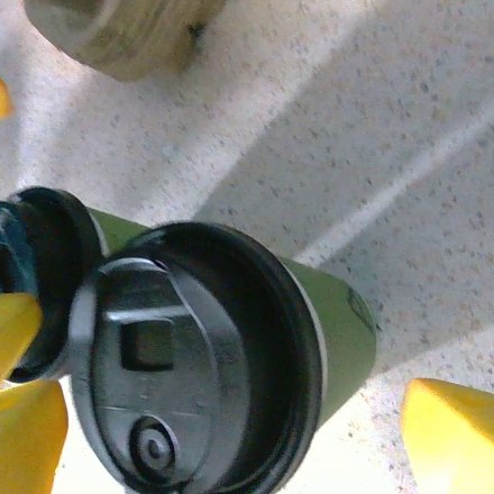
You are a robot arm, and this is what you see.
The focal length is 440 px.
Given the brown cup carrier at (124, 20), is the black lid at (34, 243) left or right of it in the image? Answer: left
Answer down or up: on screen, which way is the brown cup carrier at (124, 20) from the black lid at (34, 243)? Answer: up
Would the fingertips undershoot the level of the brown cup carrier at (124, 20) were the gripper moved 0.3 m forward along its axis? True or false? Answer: false
